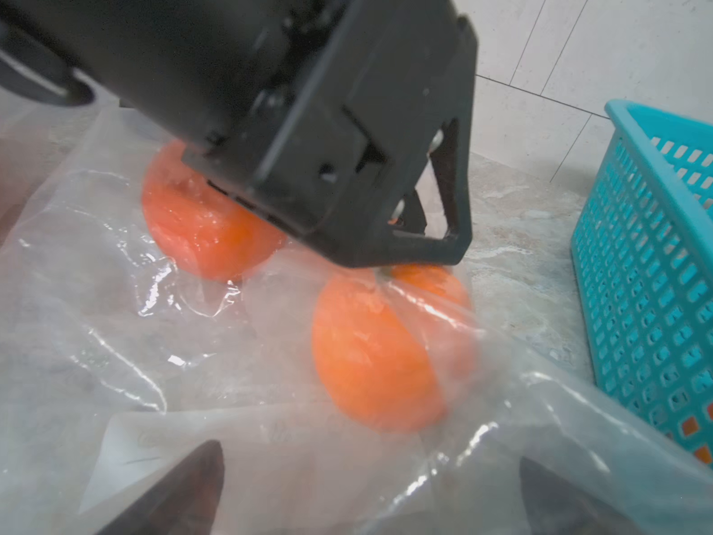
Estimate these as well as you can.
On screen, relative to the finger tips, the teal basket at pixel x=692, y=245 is higher.
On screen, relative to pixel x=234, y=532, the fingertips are higher.
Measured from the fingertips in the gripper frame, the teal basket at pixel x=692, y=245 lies 0.129 m right, 0.043 m up and 0.053 m forward.
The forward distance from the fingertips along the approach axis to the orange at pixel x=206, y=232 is 0.066 m.
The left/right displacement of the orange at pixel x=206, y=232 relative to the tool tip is 0.076 m left.
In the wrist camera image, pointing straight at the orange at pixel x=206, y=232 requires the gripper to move up.
